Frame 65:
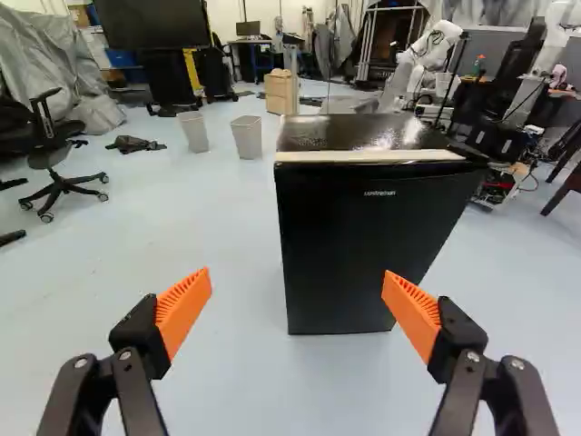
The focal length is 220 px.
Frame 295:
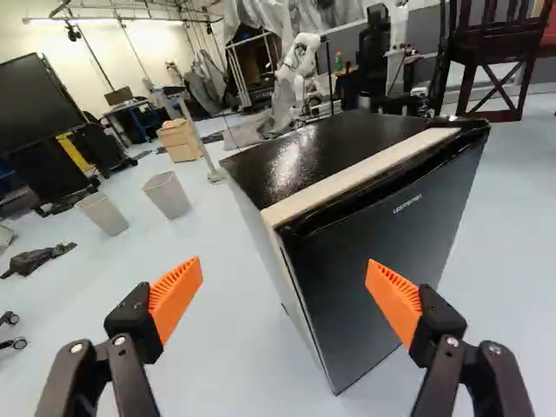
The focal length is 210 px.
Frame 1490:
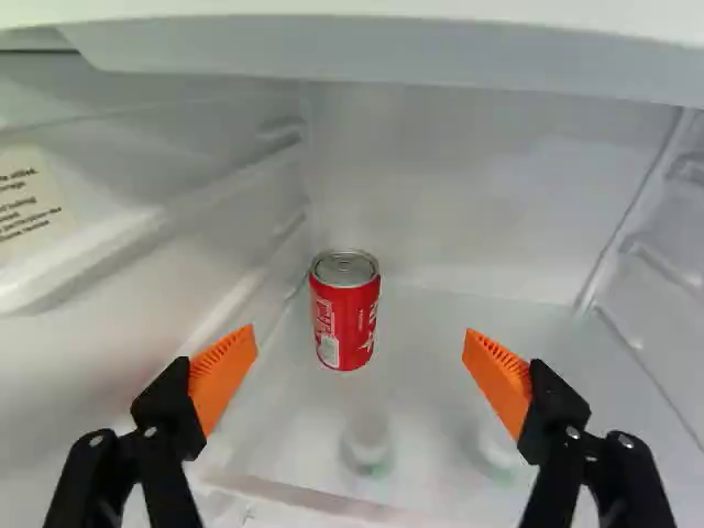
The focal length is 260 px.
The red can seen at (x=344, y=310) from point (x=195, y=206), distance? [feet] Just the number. 0.4
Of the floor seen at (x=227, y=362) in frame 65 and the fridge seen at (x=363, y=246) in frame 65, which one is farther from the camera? floor
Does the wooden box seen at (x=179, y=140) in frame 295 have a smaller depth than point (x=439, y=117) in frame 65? Nope
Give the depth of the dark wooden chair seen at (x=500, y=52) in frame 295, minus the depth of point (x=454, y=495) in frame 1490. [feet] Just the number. 3.8
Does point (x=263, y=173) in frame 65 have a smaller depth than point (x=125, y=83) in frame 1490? Nope
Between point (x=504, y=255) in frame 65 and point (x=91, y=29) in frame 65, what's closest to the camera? point (x=504, y=255) in frame 65
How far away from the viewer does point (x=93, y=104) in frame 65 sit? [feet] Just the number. 10.3
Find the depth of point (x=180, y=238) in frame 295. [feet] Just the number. 5.7
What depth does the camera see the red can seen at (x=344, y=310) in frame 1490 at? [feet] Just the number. 0.7
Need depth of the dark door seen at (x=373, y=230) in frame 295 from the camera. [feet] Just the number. 1.2
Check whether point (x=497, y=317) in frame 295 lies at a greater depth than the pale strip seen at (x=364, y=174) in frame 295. Yep
